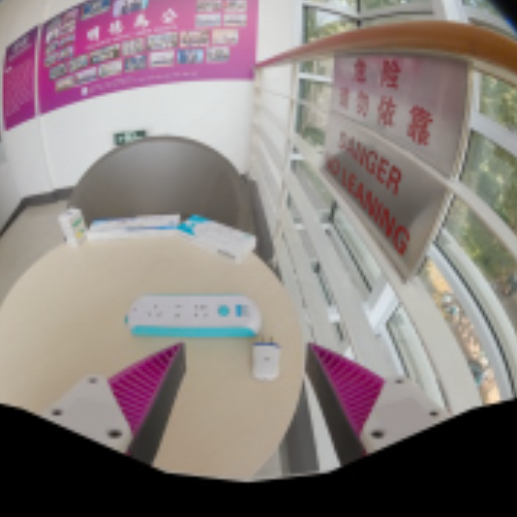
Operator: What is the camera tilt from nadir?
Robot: 49°
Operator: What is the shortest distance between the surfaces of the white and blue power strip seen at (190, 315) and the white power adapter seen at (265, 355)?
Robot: 1.5 cm
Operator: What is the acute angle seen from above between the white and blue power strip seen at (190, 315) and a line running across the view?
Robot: 6°
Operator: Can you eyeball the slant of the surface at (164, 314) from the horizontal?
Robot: 1°
